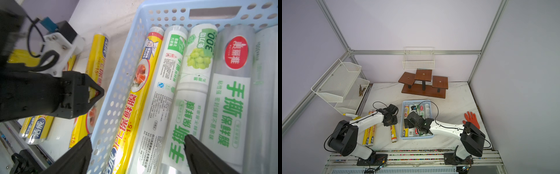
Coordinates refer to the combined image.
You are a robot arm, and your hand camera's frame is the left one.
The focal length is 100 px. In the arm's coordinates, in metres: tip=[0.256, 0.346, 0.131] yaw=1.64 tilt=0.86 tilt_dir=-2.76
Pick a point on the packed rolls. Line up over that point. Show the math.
Packed rolls: pixel (173, 90)
Going straight down, the gripper lands at: (151, 133)
Gap right in the picture ≈ 0.039 m
Gap up in the picture ≈ 0.065 m
Picture right, in the arm's axes = (cos(yaw), sin(yaw)) = (cos(1.64), sin(1.64)) = (-0.069, 0.998)
Picture up, in the arm's axes = (-sin(yaw), cos(yaw)) = (-0.998, -0.069)
Move = gap right * picture right + gap up * picture up = 0.039 * (-0.069, 0.998) + 0.065 * (-0.998, -0.069) = (-0.068, 0.034) m
Target = tip + move = (0.256, 0.346) + (-0.068, 0.034) = (0.188, 0.380) m
Length of the move = sqrt((-0.068)^2 + 0.034^2) = 0.076 m
Already lined up (within 0.02 m)? 0.076 >= 0.02, so no
